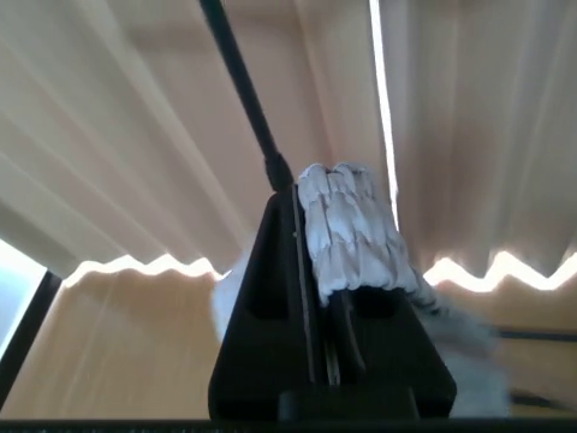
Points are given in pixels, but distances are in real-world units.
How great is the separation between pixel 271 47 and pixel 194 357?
1.05m

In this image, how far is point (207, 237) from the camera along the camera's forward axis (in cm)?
118.3

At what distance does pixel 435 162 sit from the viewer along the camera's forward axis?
797mm

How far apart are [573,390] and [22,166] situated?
1.52 m

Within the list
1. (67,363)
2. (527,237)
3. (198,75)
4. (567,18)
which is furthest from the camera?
(67,363)

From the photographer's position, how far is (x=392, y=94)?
0.66 m

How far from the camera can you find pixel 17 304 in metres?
1.47

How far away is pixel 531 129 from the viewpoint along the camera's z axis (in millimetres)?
697

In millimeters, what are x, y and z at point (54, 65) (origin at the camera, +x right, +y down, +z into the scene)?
(-435, -281, 706)

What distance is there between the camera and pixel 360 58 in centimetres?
62.5

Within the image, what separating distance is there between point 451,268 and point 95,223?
42.99 inches

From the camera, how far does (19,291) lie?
1473 mm

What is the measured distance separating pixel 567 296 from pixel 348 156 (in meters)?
0.77

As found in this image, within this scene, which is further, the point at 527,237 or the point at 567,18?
the point at 527,237

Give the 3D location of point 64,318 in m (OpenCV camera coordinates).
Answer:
(-0.907, 0.412, 1.539)

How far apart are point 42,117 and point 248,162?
0.46 meters

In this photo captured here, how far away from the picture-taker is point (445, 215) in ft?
3.08

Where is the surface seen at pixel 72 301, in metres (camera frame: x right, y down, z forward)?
(-0.891, 0.351, 1.573)

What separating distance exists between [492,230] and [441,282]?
0.28 meters

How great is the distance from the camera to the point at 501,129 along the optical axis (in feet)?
2.29

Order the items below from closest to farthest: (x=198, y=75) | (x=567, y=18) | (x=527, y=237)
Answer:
(x=567, y=18) < (x=198, y=75) < (x=527, y=237)

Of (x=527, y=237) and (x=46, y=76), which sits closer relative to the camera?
(x=46, y=76)

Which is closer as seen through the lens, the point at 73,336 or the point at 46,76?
the point at 46,76
